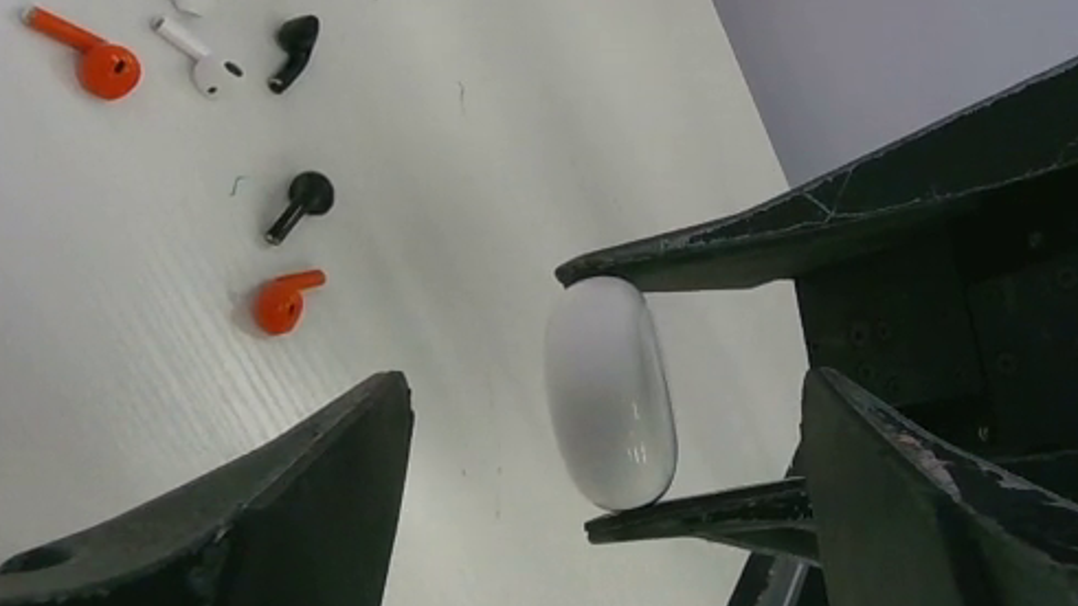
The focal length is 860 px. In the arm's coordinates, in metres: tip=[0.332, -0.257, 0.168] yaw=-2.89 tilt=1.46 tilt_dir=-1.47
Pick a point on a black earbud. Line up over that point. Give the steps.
Black earbud: at (297, 34)
Where the gripper would land: (145, 516)
Gap right in the picture ≈ 0.005 m
Gap up in the picture ≈ 0.174 m
Picture right, in the arm's axes = (cos(yaw), sin(yaw)) = (cos(-2.89), sin(-2.89)) = (-0.969, -0.249)
Picture up, in the arm's axes = (-sin(yaw), cos(yaw)) = (0.249, -0.969)
Move = gap right * picture right + gap up * picture up = 0.005 * (-0.969, -0.249) + 0.174 * (0.249, -0.969) = (0.038, -0.170) m
Goal = tip + move = (0.332, -0.257) + (0.038, -0.170) = (0.370, -0.427) m
Distance to move = sqrt(0.038^2 + (-0.170)^2) = 0.174 m
Lined up before moving (within 0.02 m)? 0.174 >= 0.02, so no
